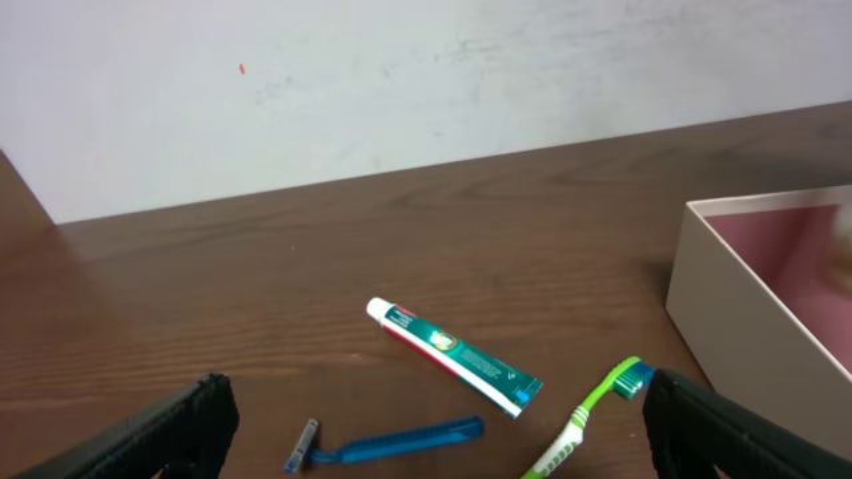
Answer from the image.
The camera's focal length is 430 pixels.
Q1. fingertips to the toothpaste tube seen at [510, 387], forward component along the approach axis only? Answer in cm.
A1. about 13.5 cm

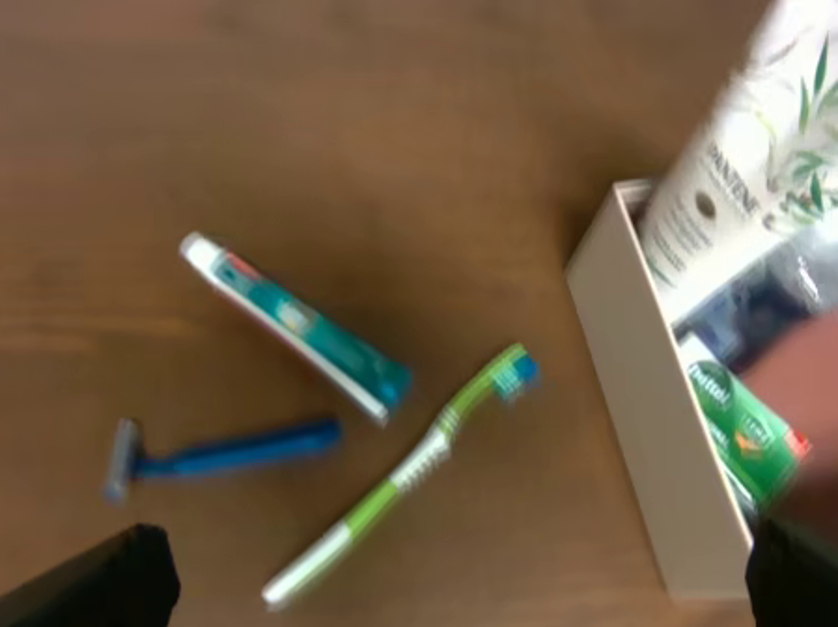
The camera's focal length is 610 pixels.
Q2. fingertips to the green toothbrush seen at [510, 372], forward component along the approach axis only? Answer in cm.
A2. about 23.0 cm

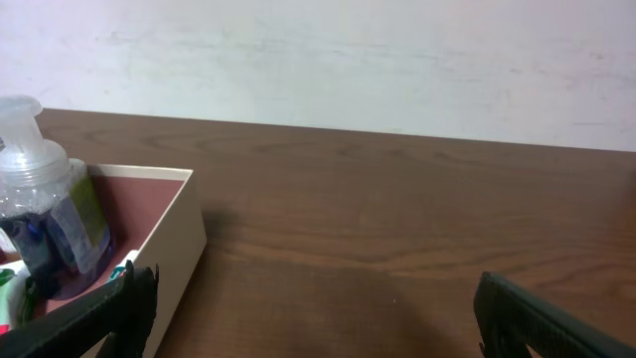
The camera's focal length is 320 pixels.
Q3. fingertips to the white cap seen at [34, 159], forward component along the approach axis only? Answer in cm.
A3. about 14.9 cm

